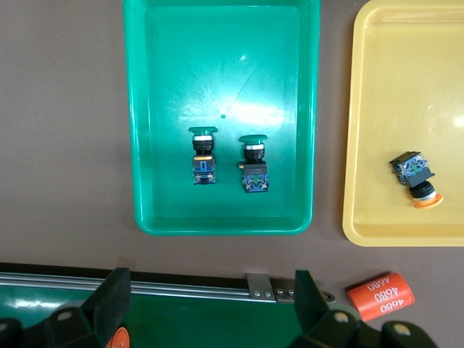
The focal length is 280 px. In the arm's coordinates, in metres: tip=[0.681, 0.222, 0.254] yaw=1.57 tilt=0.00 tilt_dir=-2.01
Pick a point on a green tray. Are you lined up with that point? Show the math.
Green tray: at (229, 65)
Spot straight below the gripper: (225, 195)
Error right in the image ~ 0.009 m
Error up in the image ~ 0.184 m
Image right, in the arm's axes = (cos(yaw), sin(yaw)) = (cos(1.57), sin(1.57)) = (0.001, 1.000)
Image up, in the arm's axes = (-sin(yaw), cos(yaw)) = (-1.000, 0.001)
Move = error right * image right + error up * image up = 0.009 * (0.001, 1.000) + 0.184 * (-1.000, 0.001) = (-0.184, 0.009) m
Goal = tip + move = (0.681, 0.222) + (-0.184, 0.009) = (0.497, 0.231) m
Length of the move = sqrt((-0.184)**2 + 0.009**2) = 0.184 m
Lined up (within 0.02 m)? 0.184 >= 0.02, so no
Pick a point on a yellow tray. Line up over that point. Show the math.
Yellow tray: at (407, 101)
Spot straight below the gripper: (225, 195)
Error right in the image ~ 0.261 m
Error up in the image ~ 0.132 m
Image right, in the arm's axes = (cos(yaw), sin(yaw)) = (cos(1.57), sin(1.57)) = (0.001, 1.000)
Image up, in the arm's axes = (-sin(yaw), cos(yaw)) = (-1.000, 0.001)
Move = error right * image right + error up * image up = 0.261 * (0.001, 1.000) + 0.132 * (-1.000, 0.001) = (-0.132, 0.261) m
Goal = tip + move = (0.681, 0.222) + (-0.132, 0.261) = (0.549, 0.483) m
Length of the move = sqrt((-0.132)**2 + 0.261**2) = 0.292 m
Lined up before moving (within 0.02 m)? 0.292 >= 0.02, so no
